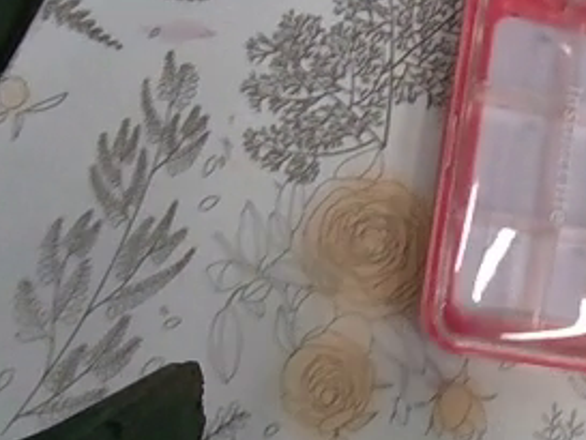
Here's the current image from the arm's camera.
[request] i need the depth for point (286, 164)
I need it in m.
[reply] about 0.244 metres
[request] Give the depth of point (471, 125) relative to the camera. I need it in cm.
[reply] about 23.9 centimetres
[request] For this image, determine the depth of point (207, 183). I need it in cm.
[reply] about 24.2 centimetres
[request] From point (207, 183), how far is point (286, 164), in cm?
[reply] about 2.2 centimetres
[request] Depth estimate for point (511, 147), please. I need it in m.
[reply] about 0.244 metres
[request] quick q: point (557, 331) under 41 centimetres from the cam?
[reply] yes
